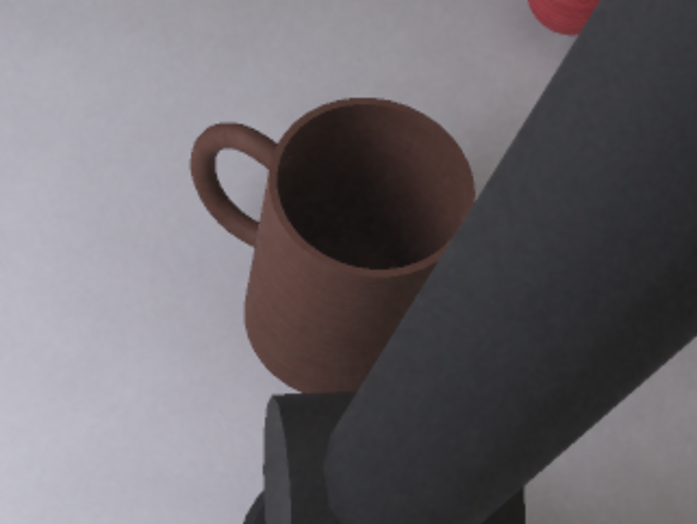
Q1. Find the distance between the mug at (x=352, y=211) and the camera. Answer in centimetres. Number only.
A1. 79.7

Q2. How much extra depth does the spot at (x=346, y=68) have over the spot at (x=289, y=166) in centimetres? Number only.
A2. 12.2

Q3. How far back from the lens is the spot at (x=652, y=83) in centimetres? Number only.
A3. 29.9

Q4. From the mug at (x=352, y=211), how far is the spot at (x=611, y=155) in centimetres? Number only.
A4. 47.4

Q5. I need to know which of the spot at (x=398, y=392) and the spot at (x=645, y=27) is farther from the camera.
A5. spot at (x=398, y=392)

Q6. Find the depth of the spot at (x=574, y=11). Answer in centimetres. Number only.
A6. 85.6

Q7. Estimate the distance between the camera and the spot at (x=611, y=155). Answer in centimetres. Number only.
A7. 32.4

Q8. How much is the distance from the spot at (x=574, y=11) to the spot at (x=652, y=83) in centimetres? Number only.
A8. 56.5

